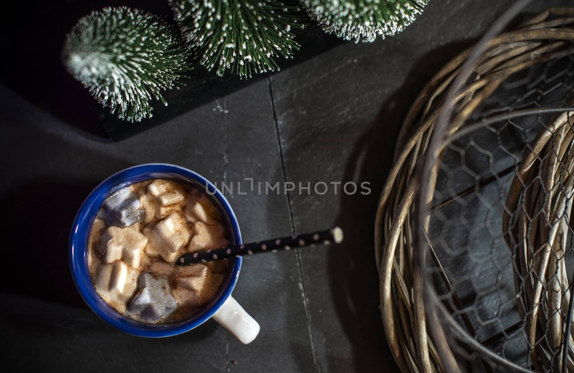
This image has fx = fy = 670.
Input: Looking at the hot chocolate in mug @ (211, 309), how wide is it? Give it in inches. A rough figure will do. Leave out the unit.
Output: 4
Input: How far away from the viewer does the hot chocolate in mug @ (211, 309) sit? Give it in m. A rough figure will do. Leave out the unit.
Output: 0.35
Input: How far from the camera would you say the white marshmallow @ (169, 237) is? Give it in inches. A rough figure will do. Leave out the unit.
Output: 14
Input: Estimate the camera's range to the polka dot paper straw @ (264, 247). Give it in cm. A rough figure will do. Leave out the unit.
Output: 31
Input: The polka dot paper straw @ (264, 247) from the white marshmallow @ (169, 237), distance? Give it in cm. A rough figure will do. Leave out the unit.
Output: 7
